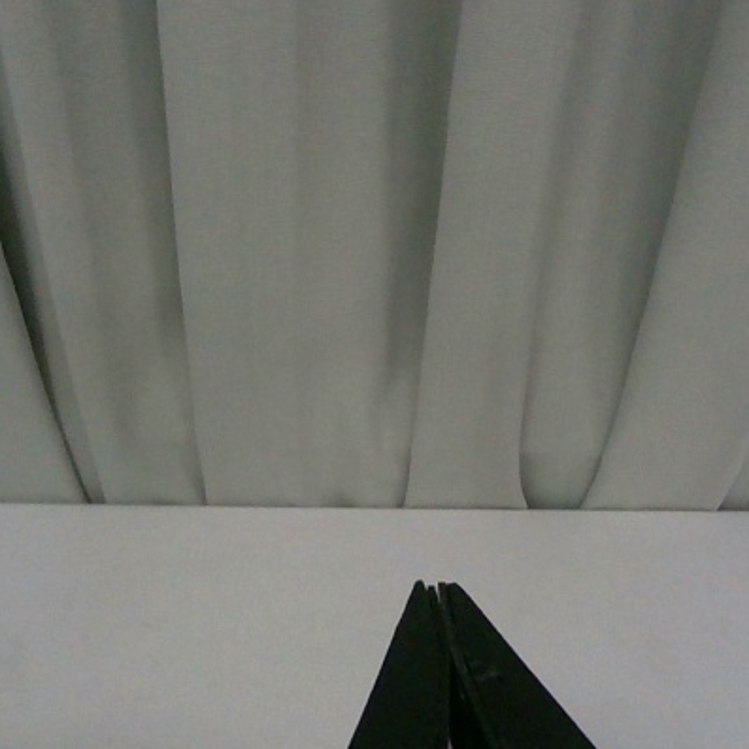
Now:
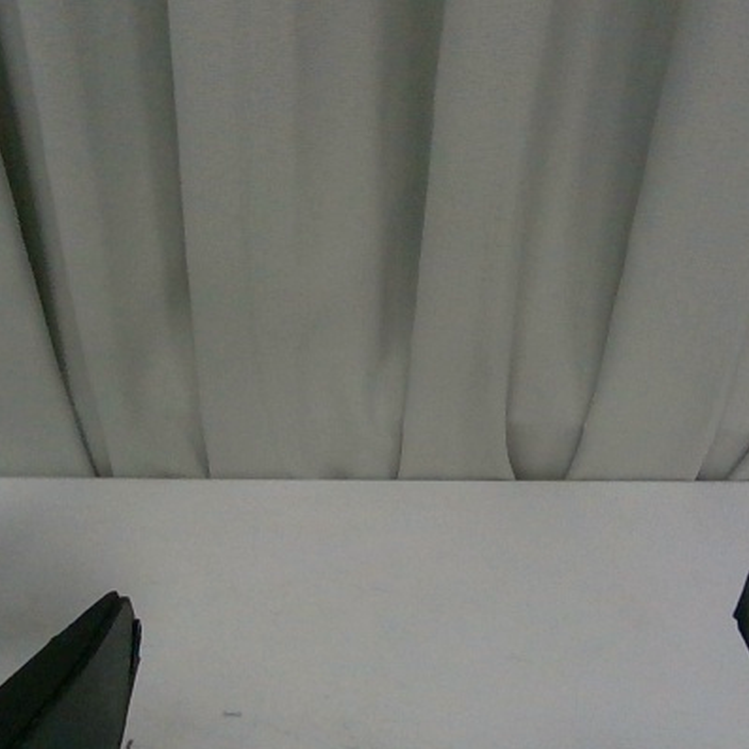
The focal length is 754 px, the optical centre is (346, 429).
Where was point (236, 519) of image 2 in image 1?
[233, 551]
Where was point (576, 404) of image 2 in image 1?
[595, 432]
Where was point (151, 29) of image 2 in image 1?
[139, 32]
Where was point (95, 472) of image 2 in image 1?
[86, 499]
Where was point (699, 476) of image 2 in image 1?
[722, 506]
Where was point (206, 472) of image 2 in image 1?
[202, 499]
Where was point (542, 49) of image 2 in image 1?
[569, 59]
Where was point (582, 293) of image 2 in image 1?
[604, 317]
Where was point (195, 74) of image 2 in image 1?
[187, 83]
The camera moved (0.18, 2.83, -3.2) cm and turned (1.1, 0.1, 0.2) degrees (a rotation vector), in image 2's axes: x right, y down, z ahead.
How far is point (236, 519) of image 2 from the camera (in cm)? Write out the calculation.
Same point in image 1: (233, 551)
Lens distortion: small
Corrected for the turn = (233, 551) rotated by (-1.1, -0.1, -0.2) degrees = (232, 566)
Disparity in y = 566 - 519 = 47 px
Pixels from centre = 566 - 429 = 137 px
Depth = (focal length * move down - pixels from centre * move ahead) / disparity = (754 * 2.83 - 137 * (-3.2)) / 47 = (2133.82 - (-438.4)) / 47 = 2572.22 / 47 = 54.7 cm
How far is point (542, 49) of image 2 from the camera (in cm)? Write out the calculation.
Same point in image 1: (569, 59)
Lens distortion: small
Corrected for the turn = (569, 59) rotated by (-1.1, -0.1, -0.2) degrees = (564, 76)
Disparity in y = 76 - 49 = 27 px
Pixels from centre = 76 - 429 = -353 px
Depth = (focal length * move down - pixels from centre * move ahead) / disparity = (754 * 2.83 - (-353) * (-3.2)) / 27 = (2133.82 - 1129.6) / 27 = 1004.22 / 27 = 37.2 cm
